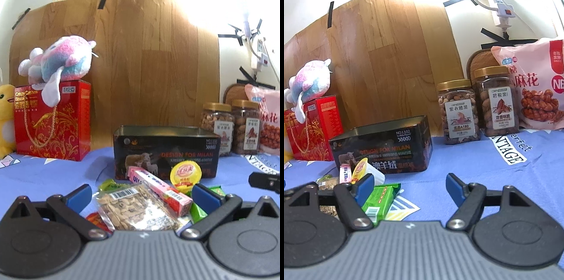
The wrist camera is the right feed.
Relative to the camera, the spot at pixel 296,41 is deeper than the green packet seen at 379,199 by 22.6 cm.
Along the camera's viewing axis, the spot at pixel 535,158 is 21.4 cm out.
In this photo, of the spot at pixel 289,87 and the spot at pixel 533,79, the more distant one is the spot at pixel 289,87.
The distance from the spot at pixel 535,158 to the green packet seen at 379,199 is 24.6 cm.
